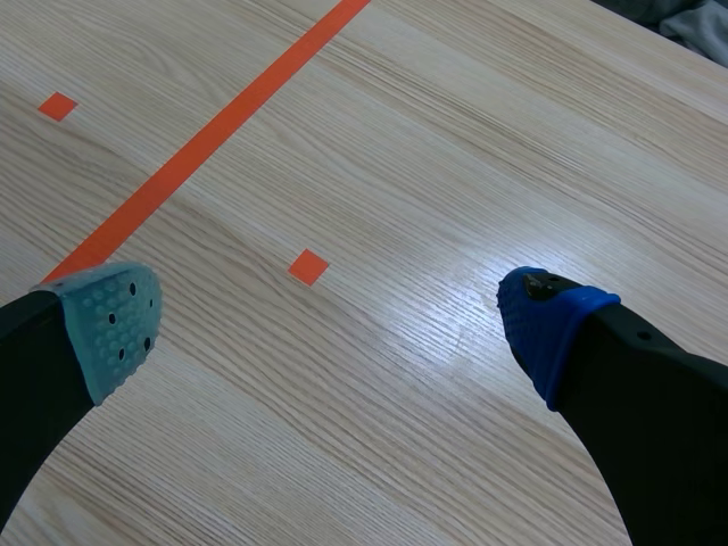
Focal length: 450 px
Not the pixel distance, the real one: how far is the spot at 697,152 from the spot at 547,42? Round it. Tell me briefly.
The real-world distance between the spot at 697,152 and the spot at 547,42 is approximately 17 cm.
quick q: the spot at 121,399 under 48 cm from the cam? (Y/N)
Y.
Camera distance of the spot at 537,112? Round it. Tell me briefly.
Along the camera's viewing axis, the spot at 537,112 is 38 cm out.
